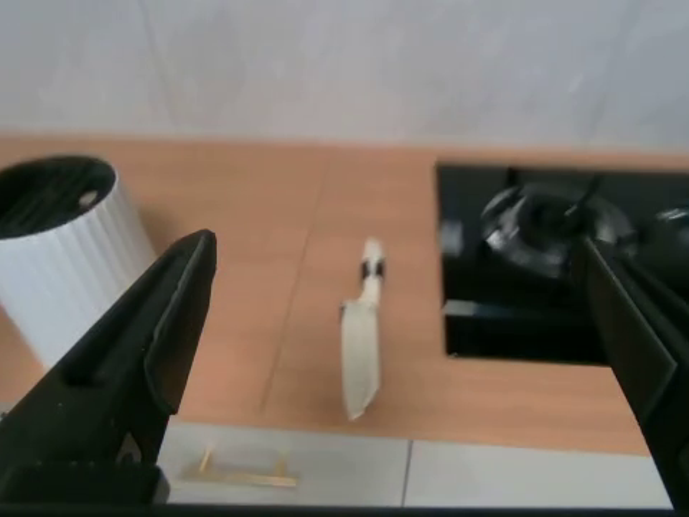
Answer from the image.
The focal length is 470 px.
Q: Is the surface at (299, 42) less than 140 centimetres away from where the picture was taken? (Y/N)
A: Y.
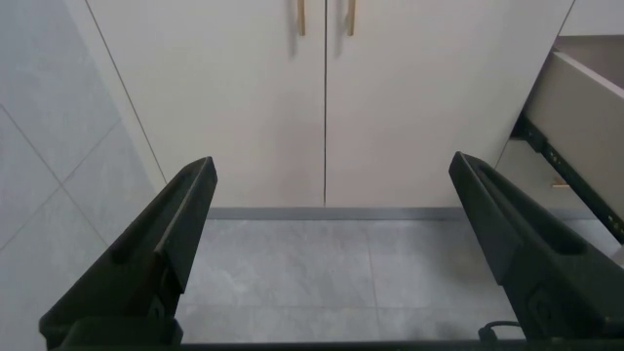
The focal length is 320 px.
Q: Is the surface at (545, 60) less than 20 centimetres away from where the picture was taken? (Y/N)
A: N.
